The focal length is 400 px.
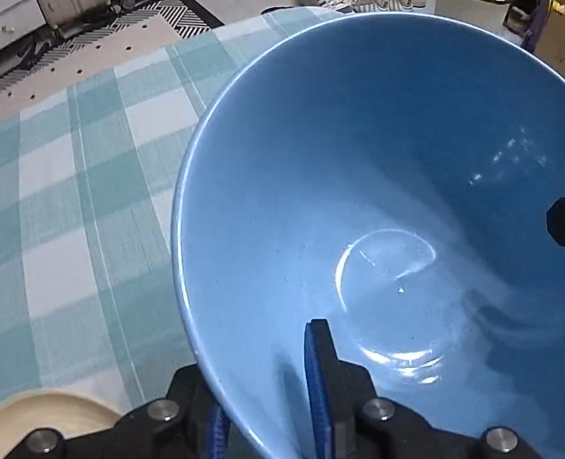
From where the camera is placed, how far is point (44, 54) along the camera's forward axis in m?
1.331

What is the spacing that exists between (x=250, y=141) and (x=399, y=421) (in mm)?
90

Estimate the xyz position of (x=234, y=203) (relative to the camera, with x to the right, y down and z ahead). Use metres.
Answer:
(-0.014, -0.008, 0.119)

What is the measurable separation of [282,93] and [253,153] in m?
0.023

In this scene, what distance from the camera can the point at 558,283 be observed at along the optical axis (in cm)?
14.4

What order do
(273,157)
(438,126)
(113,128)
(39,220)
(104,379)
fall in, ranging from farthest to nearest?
(113,128)
(39,220)
(104,379)
(438,126)
(273,157)

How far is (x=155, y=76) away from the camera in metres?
0.478

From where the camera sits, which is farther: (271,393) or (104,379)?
(104,379)

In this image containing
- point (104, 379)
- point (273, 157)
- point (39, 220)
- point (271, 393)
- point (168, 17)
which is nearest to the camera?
point (271, 393)

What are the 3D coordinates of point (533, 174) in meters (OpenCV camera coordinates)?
(0.110, -0.024, 0.151)

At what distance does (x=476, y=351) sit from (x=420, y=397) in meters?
0.035

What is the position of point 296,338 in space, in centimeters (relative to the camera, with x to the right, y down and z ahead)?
(0.5, 3.8, 13.7)

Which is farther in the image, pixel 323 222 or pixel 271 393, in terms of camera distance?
pixel 323 222

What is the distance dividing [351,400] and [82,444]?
5.9 cm

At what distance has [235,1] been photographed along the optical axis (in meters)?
1.415

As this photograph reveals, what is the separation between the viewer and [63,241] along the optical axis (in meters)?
0.355

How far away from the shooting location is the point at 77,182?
0.393m

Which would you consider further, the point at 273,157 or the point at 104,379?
the point at 104,379

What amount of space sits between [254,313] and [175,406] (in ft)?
0.144

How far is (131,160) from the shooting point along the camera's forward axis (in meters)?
0.405

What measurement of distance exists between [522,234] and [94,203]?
37.2cm

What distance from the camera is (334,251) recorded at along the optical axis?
0.546 ft

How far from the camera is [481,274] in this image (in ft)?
0.563
